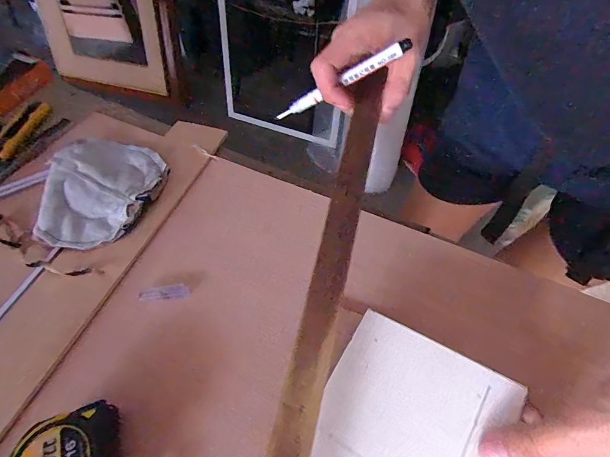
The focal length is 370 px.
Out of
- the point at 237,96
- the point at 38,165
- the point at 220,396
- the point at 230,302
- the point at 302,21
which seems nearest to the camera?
the point at 220,396

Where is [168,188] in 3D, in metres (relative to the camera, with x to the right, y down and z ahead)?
(-0.154, -0.045, 0.403)

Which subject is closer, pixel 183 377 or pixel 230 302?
pixel 183 377

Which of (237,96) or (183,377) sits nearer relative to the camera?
(183,377)

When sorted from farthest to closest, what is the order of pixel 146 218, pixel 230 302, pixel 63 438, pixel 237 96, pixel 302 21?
pixel 237 96, pixel 302 21, pixel 146 218, pixel 230 302, pixel 63 438

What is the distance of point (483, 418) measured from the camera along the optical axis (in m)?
0.241

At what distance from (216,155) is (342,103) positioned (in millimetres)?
184

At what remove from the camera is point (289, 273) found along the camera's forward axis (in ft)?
1.157

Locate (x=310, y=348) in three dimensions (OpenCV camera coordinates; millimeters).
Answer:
(3, 79, 243)

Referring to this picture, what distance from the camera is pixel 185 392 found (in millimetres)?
285

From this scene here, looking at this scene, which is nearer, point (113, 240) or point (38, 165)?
point (113, 240)

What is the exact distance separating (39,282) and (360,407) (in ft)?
1.041

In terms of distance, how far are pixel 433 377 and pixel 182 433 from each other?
188mm

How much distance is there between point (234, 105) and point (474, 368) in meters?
1.434

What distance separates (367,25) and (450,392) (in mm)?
285

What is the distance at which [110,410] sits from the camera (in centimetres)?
25.6

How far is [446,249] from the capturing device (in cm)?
34.9

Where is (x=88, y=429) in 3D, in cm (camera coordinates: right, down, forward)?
(-15.0, 13.8, 24.4)

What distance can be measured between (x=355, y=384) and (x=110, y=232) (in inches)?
10.90

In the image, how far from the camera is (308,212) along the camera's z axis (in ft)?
1.266

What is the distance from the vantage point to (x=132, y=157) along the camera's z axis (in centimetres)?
41.9

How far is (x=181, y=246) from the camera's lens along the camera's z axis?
1.201ft

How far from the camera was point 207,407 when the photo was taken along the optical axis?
0.283m
